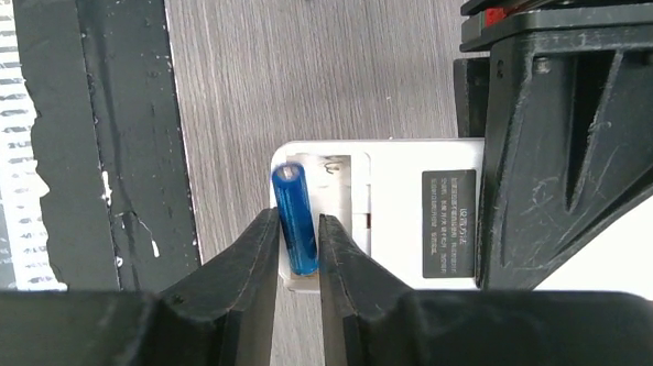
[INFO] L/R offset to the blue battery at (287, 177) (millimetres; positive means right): -3
